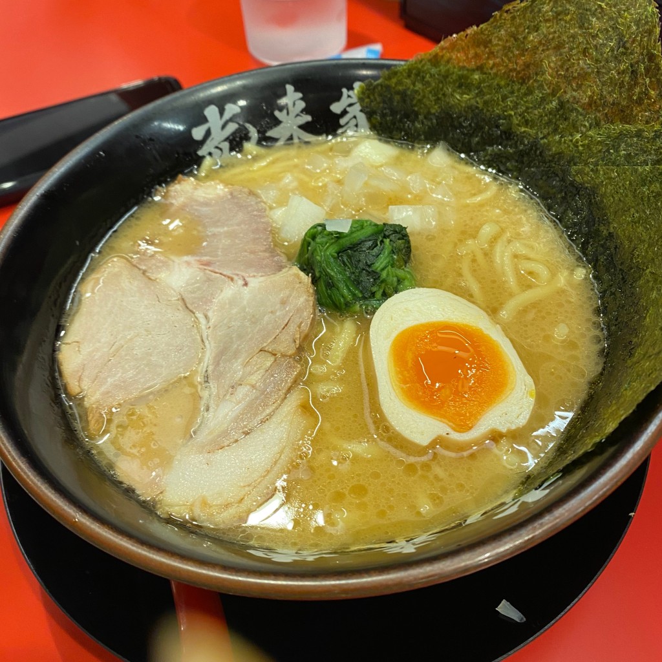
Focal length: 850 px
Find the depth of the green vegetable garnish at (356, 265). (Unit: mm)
281mm
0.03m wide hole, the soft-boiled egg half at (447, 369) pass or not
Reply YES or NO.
NO
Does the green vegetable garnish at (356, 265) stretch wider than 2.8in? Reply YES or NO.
NO
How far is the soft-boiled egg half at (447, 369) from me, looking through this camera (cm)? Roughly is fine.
25cm
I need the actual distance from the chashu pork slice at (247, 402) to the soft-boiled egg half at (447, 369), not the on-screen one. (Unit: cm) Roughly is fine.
6cm
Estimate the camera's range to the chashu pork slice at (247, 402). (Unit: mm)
256mm
